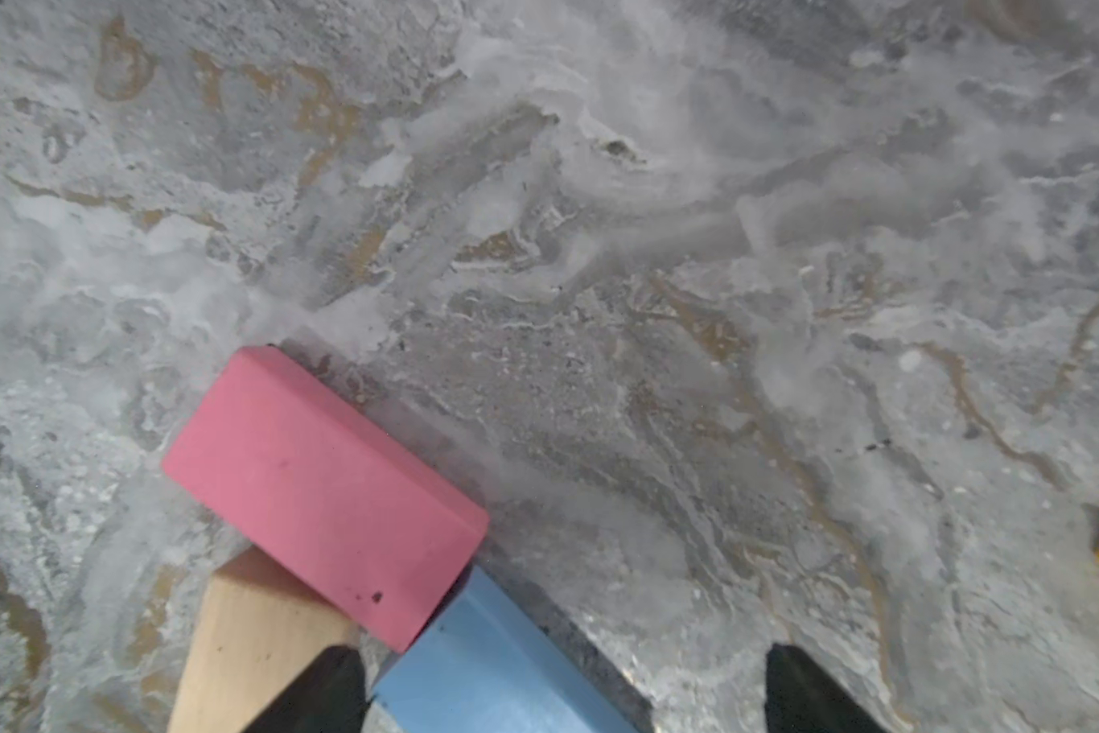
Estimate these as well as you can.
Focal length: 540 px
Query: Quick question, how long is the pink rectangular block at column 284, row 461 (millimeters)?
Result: It comes to about 60 millimeters.
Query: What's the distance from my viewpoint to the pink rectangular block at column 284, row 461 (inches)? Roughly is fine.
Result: The depth is 4 inches.
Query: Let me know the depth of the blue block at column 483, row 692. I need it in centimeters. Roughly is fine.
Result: 11 centimeters.
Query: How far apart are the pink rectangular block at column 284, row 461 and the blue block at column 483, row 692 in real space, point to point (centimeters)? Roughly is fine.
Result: They're about 6 centimeters apart.
